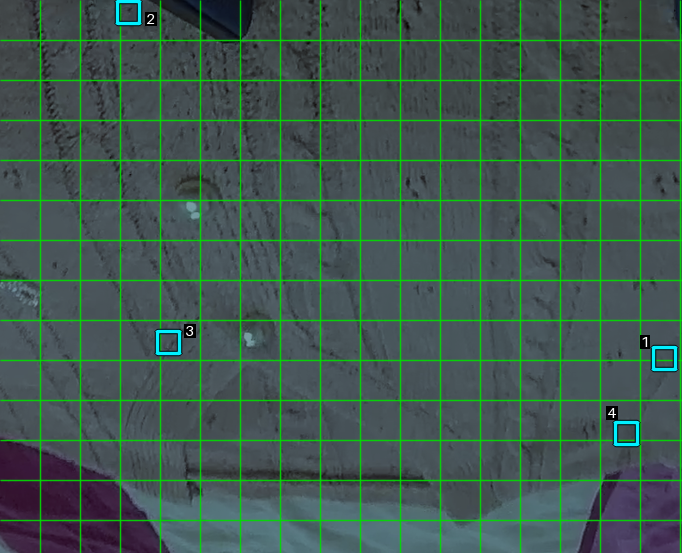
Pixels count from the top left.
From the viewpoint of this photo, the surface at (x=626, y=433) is 287 mm away.
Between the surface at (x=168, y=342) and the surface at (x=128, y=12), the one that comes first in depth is the surface at (x=128, y=12).
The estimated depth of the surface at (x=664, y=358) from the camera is 241 mm.
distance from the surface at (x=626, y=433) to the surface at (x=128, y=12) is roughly 270 mm
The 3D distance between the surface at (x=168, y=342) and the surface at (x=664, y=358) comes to 201 mm.
